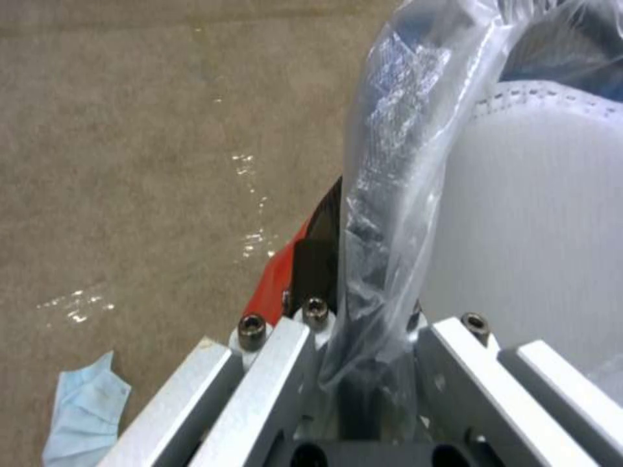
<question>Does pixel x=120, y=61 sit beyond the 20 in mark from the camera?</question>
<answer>yes</answer>
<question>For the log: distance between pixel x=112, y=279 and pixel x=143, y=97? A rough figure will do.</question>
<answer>14 in</answer>
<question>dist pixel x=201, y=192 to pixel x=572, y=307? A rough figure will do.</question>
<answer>23 in</answer>
